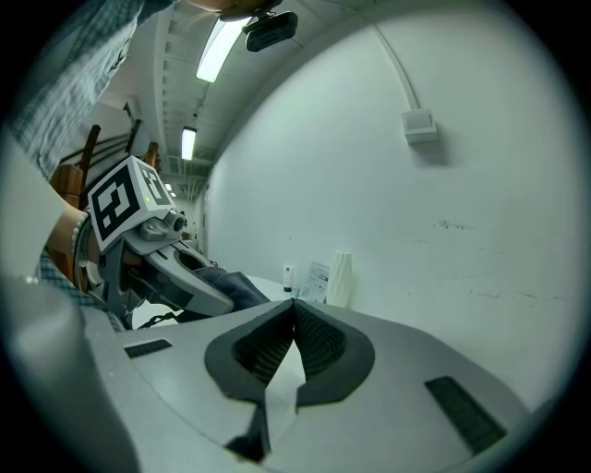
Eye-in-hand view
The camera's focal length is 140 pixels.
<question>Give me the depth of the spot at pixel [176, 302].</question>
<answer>Around 3.9 in.</answer>
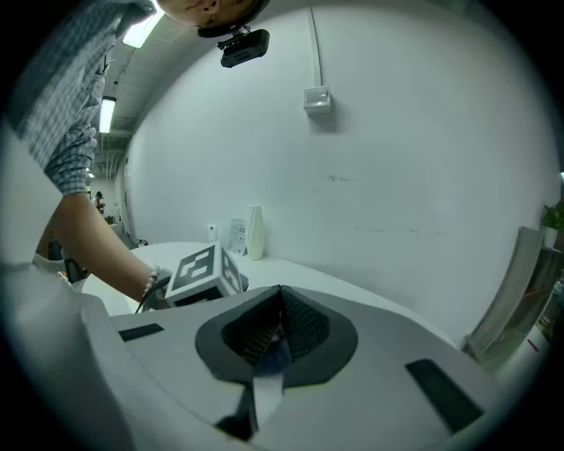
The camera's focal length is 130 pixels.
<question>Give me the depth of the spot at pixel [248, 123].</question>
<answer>Around 18.6 in.</answer>
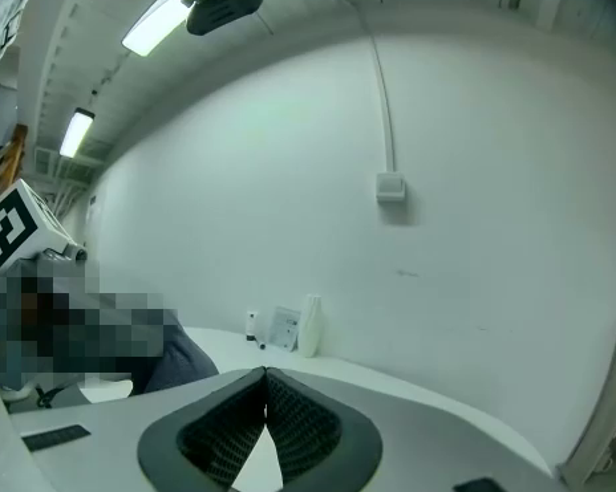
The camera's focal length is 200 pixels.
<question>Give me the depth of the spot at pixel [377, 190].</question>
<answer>Around 25.1 in.</answer>
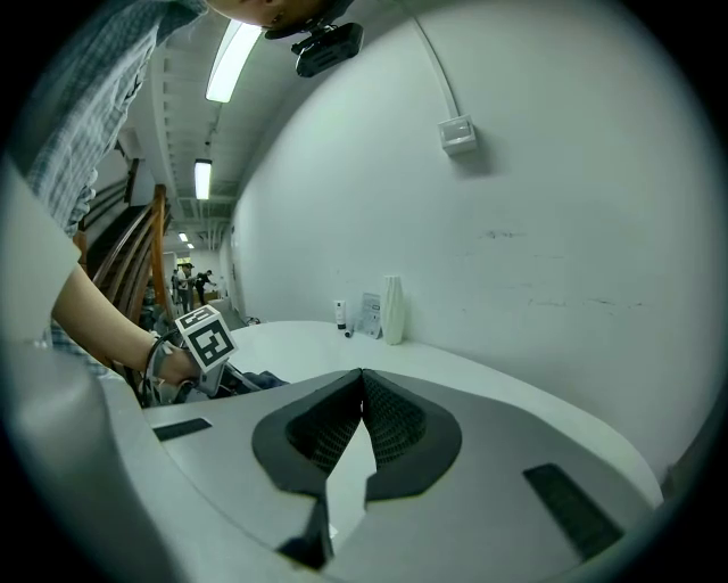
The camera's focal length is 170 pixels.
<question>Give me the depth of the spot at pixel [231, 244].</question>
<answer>Around 116.3 in.</answer>
